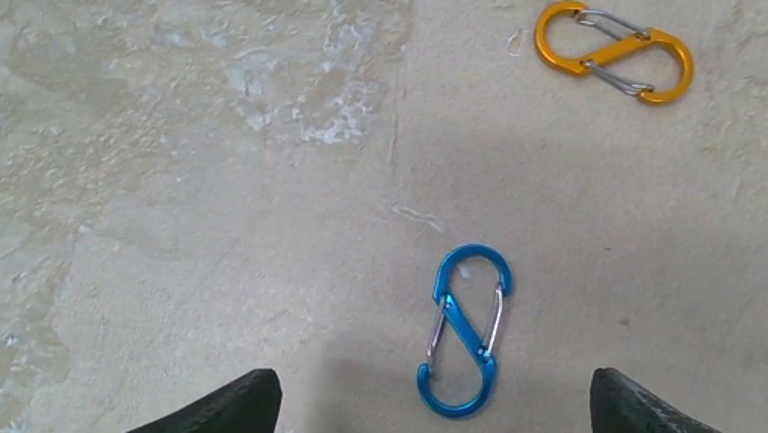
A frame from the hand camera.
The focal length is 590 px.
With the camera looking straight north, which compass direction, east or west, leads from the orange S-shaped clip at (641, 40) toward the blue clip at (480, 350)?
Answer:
west
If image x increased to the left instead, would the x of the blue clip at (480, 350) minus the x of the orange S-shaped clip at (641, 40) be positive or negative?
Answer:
positive
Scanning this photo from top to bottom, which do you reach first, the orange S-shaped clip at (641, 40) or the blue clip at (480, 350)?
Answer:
the orange S-shaped clip
